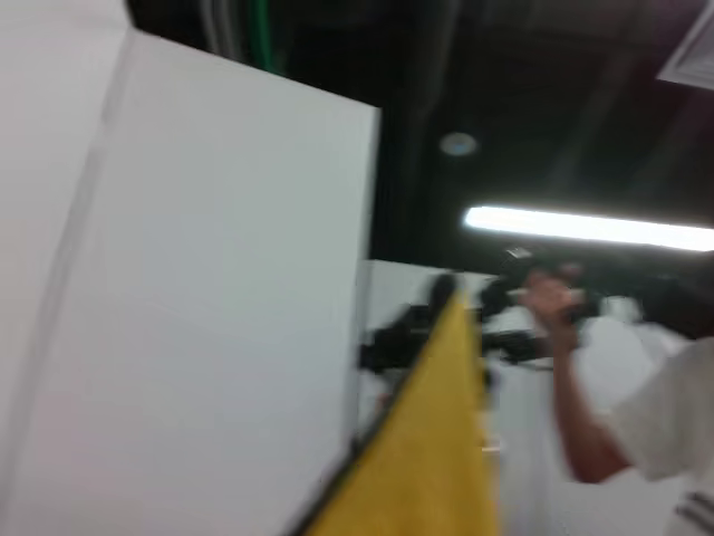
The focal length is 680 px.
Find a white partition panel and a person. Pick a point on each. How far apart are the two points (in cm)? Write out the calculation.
White partition panel: pixel (213, 314), depth ≈ 87.6 cm
Person: pixel (647, 414), depth ≈ 100.0 cm
Difference in the image plane ≈ 62.8 cm
Depth difference = 100.0 - 87.6 = 12.4 cm
Distance = √(difference in the image plane² + depth difference²) = √(62.8² + 12.4²) = 64.0 cm
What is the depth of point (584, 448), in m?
1.020
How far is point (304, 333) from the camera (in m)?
0.893
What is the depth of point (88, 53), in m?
0.896
